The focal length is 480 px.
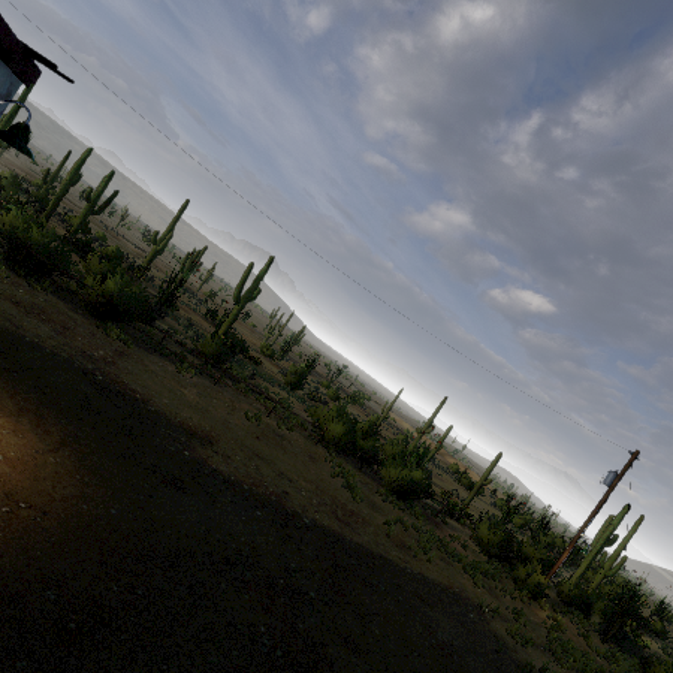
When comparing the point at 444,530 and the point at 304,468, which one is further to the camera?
the point at 444,530

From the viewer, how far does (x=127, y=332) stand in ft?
62.8

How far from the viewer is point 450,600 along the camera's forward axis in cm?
1308

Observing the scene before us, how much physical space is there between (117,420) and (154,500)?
99.8 inches

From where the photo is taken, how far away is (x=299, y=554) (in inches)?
368

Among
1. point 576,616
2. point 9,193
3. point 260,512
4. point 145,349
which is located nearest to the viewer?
point 260,512

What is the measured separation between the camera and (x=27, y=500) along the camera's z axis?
5.82m

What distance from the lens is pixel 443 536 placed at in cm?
2024

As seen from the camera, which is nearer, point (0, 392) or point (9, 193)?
point (0, 392)

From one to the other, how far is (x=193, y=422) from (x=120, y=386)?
6.95ft

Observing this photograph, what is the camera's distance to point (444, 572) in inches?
608

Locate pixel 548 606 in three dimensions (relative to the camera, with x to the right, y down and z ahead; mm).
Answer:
(9202, 11754, 19112)

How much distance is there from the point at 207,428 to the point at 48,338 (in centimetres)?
429

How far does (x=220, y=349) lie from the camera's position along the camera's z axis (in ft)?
76.1

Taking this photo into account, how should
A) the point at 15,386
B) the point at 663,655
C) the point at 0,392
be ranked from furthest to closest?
the point at 663,655, the point at 15,386, the point at 0,392

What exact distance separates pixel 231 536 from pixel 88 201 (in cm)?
3712

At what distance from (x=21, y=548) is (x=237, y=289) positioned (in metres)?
30.8

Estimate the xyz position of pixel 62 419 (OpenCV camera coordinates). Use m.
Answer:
(-4.62, 1.45, 8.26)

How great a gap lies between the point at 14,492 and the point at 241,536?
386cm

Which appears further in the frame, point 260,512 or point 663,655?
point 663,655

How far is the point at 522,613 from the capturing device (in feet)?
50.4

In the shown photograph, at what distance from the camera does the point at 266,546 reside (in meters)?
8.73

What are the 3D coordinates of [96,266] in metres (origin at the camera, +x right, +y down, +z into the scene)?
(-12.21, -3.37, 25.82)
